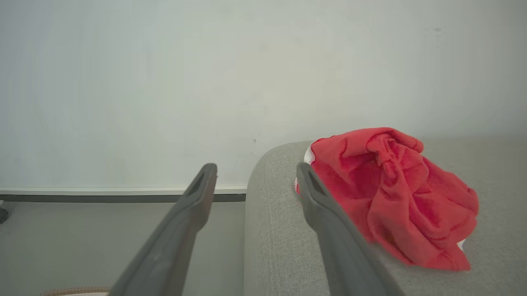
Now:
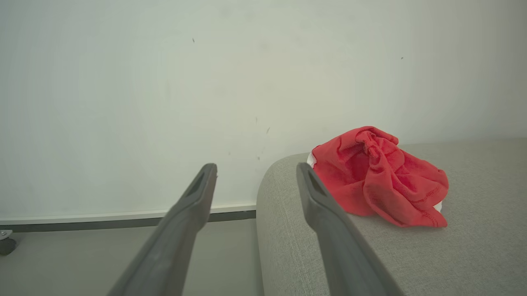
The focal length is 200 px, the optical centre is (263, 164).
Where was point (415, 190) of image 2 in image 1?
[437, 224]
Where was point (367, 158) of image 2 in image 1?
[379, 171]
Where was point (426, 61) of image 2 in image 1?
[467, 34]
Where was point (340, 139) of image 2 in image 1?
[345, 141]
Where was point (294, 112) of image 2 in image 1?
[297, 89]
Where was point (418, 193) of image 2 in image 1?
[440, 229]
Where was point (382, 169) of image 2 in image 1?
[398, 196]
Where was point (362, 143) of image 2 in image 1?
[375, 153]
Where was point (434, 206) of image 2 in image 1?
[458, 243]
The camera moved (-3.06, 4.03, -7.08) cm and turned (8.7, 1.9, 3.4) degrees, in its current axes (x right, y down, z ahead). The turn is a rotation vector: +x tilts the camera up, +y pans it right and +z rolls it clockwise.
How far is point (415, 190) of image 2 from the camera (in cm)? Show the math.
Same point in image 1: (437, 224)
Lens distortion: too large to triangulate
Depth ≈ 24.6 cm
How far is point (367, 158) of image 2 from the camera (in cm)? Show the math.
Same point in image 1: (379, 171)
Lens distortion: small
With the camera's turn undone = (379, 171) rotated by (-8.7, -1.9, -3.4) degrees = (373, 195)
Parallax in y = 195 - 158 = 37 px
Pixels from centre = 195 - 164 = 31 px
Depth = (focal length * move down - pixels from centre * move ahead) / parallax = (200 * 4.03 - 31 * (-7.08)) / 37 = (806 - (-219.48)) / 37 = 1025.48 / 37 = 27.7 cm
